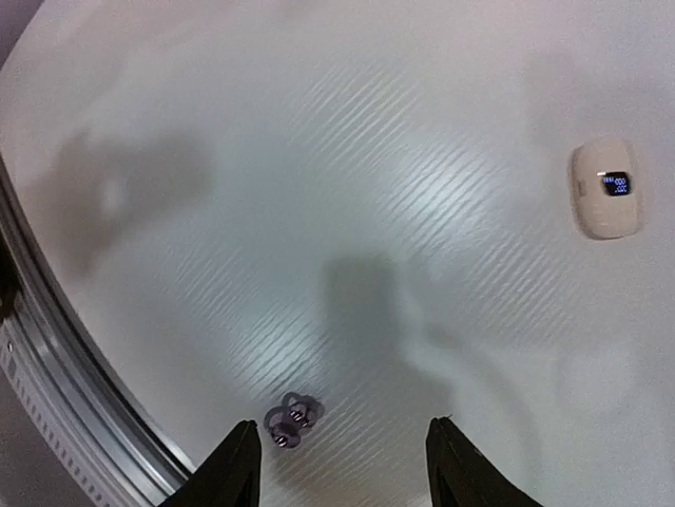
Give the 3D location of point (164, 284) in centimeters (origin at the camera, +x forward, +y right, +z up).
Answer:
(22.0, -11.6, -2.1)

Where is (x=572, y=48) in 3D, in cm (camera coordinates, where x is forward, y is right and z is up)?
(16.9, 14.8, 12.9)

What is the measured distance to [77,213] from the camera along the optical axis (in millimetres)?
236

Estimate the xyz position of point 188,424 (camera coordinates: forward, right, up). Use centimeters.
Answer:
(21.9, -10.6, -12.1)

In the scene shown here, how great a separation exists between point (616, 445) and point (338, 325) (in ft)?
0.687

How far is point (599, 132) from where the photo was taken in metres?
0.169

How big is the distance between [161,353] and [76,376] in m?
0.112

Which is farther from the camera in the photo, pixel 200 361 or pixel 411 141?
pixel 200 361

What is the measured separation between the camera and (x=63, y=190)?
0.239 meters

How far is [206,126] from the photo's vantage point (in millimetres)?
212

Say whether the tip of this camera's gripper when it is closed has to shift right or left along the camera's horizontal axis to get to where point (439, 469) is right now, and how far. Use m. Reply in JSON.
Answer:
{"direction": "right", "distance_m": 0.025}

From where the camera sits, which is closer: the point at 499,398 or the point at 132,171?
the point at 499,398

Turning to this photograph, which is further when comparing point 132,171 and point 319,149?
point 132,171

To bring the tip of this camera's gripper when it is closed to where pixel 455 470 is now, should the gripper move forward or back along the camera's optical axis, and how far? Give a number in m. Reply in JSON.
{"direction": "back", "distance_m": 0.025}

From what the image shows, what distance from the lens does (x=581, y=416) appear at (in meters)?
0.173

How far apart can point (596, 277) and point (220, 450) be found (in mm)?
205

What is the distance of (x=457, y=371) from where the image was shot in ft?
0.616

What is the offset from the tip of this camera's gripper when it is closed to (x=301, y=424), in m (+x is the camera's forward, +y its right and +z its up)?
(0.103, -0.024, -0.048)

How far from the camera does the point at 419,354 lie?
0.628 ft

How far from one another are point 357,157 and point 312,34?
0.089 meters

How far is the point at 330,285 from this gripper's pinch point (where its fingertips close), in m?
0.112

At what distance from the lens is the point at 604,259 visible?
17.1 cm

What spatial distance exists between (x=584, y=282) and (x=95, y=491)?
446mm

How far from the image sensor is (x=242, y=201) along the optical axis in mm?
208

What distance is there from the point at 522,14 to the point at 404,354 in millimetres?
224
